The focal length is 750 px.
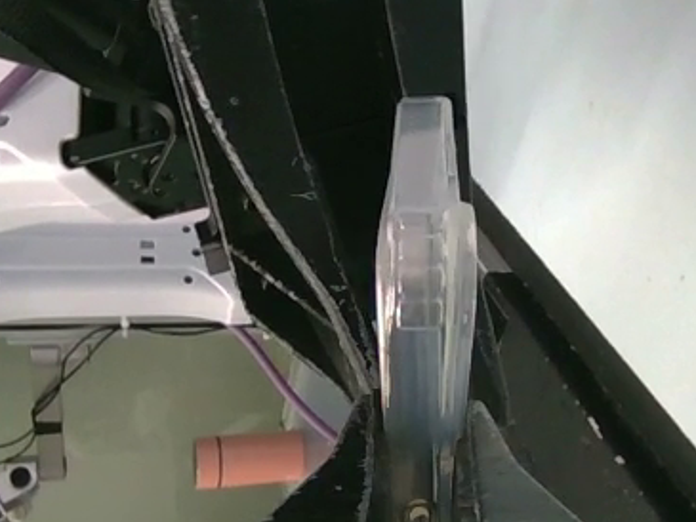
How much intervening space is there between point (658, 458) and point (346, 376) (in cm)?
21.6

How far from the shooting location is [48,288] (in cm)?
46.4

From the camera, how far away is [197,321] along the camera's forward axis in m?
0.524

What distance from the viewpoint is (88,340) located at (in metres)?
0.895

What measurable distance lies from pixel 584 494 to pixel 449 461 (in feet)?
1.053

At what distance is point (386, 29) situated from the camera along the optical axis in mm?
190

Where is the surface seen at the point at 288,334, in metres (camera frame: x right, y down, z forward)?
(-0.017, 0.022, 0.221)

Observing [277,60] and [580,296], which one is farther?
[580,296]

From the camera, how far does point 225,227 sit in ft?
0.713

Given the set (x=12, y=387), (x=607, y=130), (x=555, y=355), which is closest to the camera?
(x=607, y=130)

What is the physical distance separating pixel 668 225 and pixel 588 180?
7.1 centimetres

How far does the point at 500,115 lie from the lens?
50.0 centimetres

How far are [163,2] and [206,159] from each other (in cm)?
4.3

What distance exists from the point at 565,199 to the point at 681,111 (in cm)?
10.0

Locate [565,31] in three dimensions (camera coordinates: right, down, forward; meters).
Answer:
(0.125, -0.131, 0.426)

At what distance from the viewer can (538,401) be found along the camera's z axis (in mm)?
434

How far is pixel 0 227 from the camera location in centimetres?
38.0

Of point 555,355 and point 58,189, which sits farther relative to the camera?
point 555,355

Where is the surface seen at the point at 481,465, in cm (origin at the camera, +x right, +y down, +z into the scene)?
(1.8, 2.8, 9.8)

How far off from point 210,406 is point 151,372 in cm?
11.4

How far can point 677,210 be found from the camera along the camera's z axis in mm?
332

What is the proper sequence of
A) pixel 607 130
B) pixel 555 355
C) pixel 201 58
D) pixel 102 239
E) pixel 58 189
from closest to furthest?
1. pixel 201 58
2. pixel 58 189
3. pixel 607 130
4. pixel 555 355
5. pixel 102 239

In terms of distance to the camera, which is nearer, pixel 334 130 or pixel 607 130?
pixel 334 130
